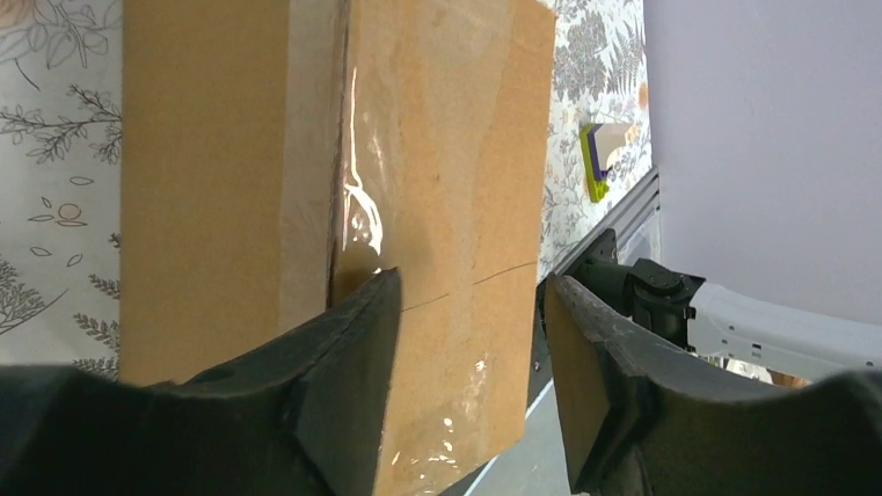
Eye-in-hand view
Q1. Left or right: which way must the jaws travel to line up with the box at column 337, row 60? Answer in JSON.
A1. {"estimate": "left"}

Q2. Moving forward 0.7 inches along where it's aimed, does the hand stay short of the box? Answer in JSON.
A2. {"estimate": true}

